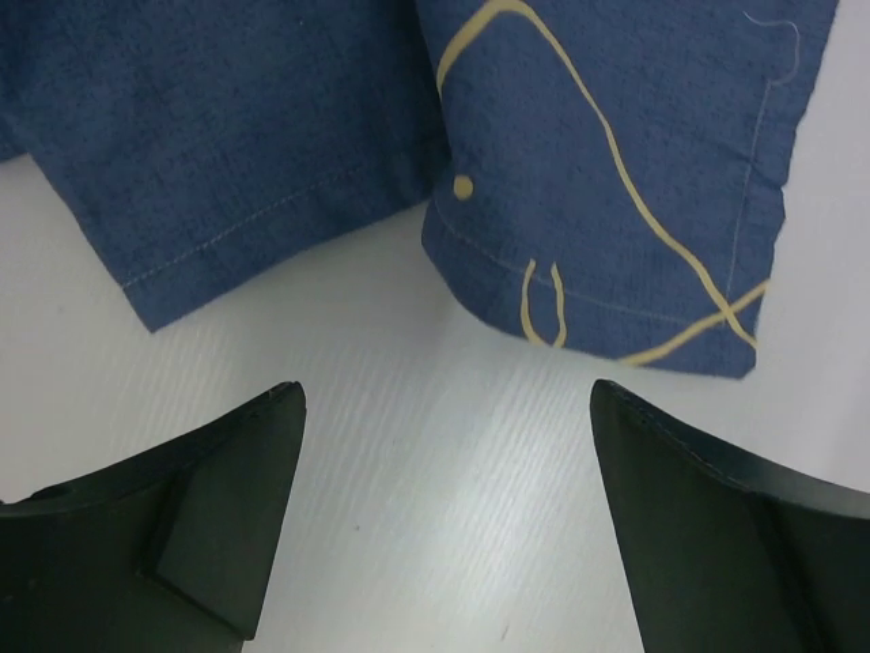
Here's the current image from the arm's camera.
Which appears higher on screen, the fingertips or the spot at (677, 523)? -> the fingertips
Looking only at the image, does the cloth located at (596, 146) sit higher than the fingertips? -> yes
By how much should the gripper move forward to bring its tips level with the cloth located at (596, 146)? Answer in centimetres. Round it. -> about 11 cm
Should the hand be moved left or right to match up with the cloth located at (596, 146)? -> right
